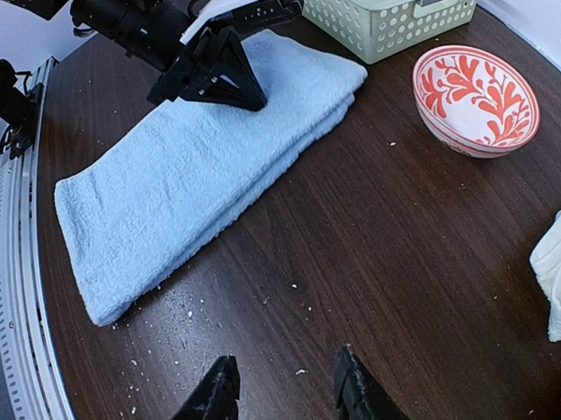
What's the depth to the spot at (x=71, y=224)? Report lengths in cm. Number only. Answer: 28.0
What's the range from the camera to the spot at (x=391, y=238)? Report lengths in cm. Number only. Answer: 22.8
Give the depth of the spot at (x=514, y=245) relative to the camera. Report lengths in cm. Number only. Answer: 20.0
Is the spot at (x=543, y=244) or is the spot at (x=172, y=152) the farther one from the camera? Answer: spot at (x=172, y=152)
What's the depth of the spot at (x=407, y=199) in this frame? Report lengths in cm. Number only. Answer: 23.6
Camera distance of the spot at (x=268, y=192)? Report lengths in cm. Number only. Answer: 26.4
